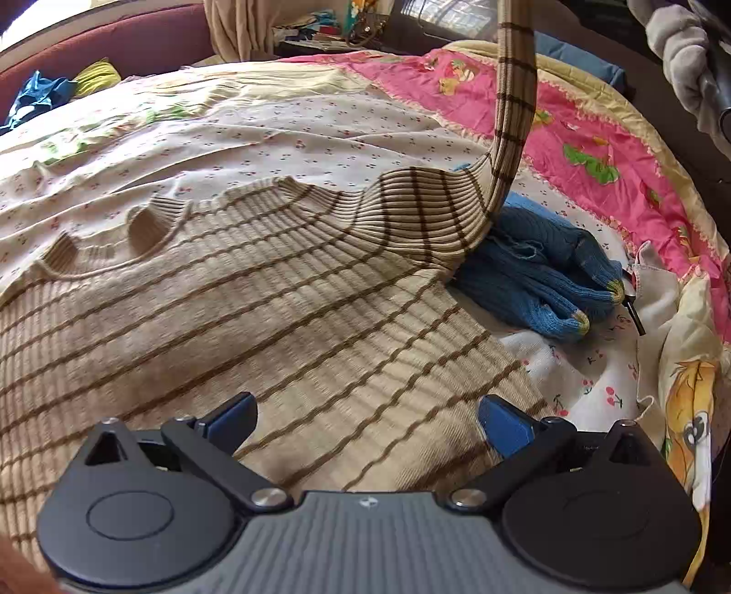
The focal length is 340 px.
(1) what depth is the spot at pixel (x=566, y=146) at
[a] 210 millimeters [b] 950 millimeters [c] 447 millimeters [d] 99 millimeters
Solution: c
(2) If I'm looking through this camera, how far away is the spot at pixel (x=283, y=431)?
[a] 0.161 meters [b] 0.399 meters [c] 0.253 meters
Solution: a
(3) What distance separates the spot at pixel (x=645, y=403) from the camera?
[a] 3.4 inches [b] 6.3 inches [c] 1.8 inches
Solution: b
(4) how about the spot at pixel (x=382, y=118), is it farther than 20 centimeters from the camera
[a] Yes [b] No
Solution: a
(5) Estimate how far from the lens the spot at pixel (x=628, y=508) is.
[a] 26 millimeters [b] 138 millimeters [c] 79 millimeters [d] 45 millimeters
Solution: d
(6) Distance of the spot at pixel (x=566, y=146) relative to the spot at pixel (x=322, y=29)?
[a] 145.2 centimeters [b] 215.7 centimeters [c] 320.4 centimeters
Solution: a
